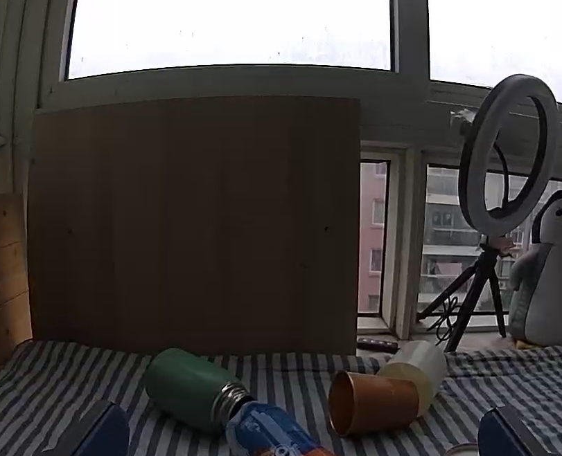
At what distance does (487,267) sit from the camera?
0.64m

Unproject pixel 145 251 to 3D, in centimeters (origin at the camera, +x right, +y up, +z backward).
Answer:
(-21.0, -3.3, -63.6)

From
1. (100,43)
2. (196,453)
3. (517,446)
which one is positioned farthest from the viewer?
(100,43)

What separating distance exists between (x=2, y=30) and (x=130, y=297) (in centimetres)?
56.8

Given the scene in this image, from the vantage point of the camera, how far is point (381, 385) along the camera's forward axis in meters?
0.42

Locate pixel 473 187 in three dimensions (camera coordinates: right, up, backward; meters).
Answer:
(0.252, 0.058, -0.522)

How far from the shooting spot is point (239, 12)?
2.222ft

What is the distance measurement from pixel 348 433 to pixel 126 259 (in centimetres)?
42.5

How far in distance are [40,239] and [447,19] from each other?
82.5 centimetres

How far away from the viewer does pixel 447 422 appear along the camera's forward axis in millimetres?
431

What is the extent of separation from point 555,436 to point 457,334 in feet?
0.86

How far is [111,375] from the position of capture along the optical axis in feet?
1.76

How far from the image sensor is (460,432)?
0.41 metres

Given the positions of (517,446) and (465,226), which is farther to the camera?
(465,226)

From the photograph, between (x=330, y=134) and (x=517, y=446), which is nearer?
(x=517, y=446)

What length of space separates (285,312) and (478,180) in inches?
13.31

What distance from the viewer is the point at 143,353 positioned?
632 mm

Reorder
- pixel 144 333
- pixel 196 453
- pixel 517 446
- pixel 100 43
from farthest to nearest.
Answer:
1. pixel 100 43
2. pixel 144 333
3. pixel 196 453
4. pixel 517 446

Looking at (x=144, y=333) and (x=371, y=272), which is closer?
(x=144, y=333)

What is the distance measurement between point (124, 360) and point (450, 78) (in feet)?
2.40

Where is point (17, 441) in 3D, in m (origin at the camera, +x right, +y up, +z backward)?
(-0.299, -0.225, -0.364)

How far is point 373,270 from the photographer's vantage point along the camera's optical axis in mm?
772

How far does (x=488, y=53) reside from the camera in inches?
27.84
